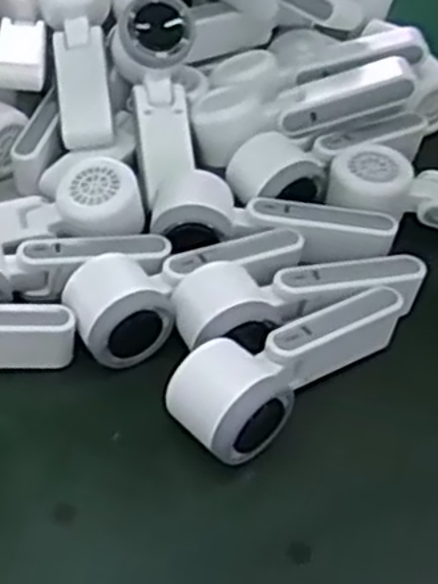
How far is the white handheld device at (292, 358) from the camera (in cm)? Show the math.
Edges: (202, 445), (388, 287)
Actual size ≈ 14.9 cm
Size in the image = √((388 - 202)² + (445 - 287)²) = 244 px
Focal length ≈ 890 px
Distance from the camera = focal length × actual size / size in the image = 890 × 14.9 / 244 = 54.3 cm
